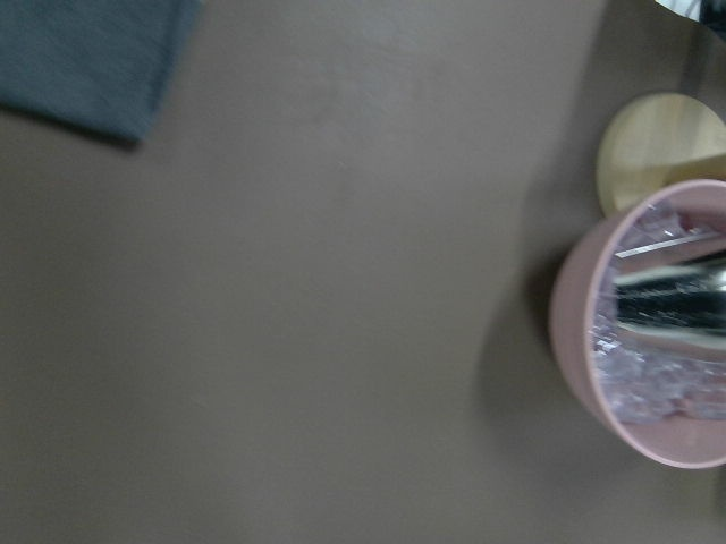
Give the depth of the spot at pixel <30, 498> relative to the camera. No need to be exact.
0.33 m
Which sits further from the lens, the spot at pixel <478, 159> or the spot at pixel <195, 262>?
The spot at pixel <478, 159>
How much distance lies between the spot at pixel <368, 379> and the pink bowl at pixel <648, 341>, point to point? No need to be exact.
0.21 m
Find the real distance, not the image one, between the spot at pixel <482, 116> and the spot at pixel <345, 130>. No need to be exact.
0.12 m
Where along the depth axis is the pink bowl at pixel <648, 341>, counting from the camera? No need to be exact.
0.40 m
